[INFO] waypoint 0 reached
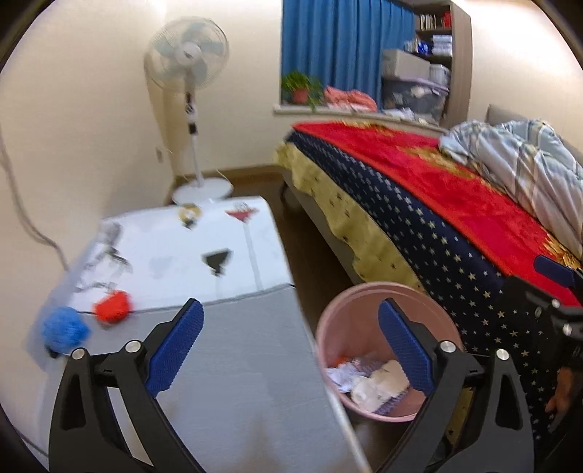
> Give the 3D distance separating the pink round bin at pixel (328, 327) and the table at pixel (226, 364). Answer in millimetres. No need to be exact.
164
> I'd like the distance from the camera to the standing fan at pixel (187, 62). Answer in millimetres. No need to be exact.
763
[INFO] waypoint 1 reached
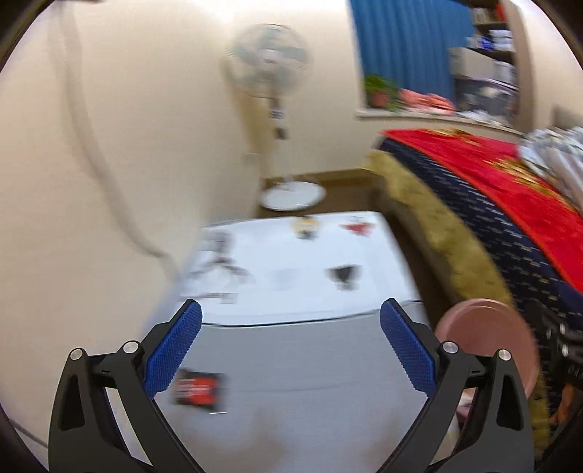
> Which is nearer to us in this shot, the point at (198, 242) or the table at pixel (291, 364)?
table at pixel (291, 364)
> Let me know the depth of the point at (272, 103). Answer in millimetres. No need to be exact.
1112
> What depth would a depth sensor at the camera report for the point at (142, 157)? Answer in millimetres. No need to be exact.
351
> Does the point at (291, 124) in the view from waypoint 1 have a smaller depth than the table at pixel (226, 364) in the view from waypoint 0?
Nope
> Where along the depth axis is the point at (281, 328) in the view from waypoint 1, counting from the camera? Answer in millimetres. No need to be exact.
366
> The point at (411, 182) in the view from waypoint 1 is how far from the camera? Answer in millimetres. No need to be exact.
740
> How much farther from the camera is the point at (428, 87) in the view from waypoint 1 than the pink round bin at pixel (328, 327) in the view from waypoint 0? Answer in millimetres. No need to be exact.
1270
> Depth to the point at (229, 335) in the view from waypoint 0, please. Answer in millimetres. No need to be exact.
287
